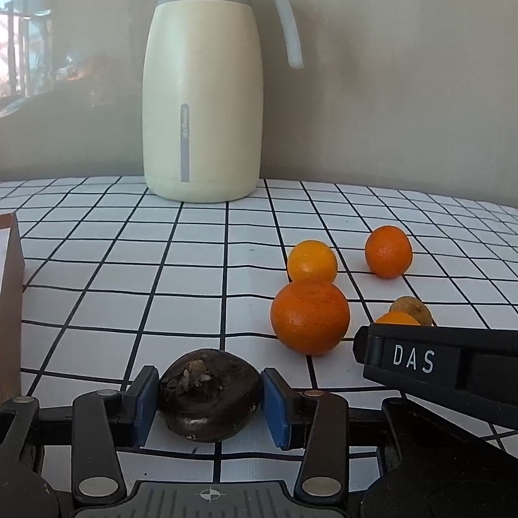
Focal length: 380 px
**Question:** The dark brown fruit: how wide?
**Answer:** 0.036 metres

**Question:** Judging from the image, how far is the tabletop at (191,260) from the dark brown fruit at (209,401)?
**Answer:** 0.168 metres

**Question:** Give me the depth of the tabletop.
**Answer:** 0.284 metres

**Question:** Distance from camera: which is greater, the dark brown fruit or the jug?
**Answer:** the jug

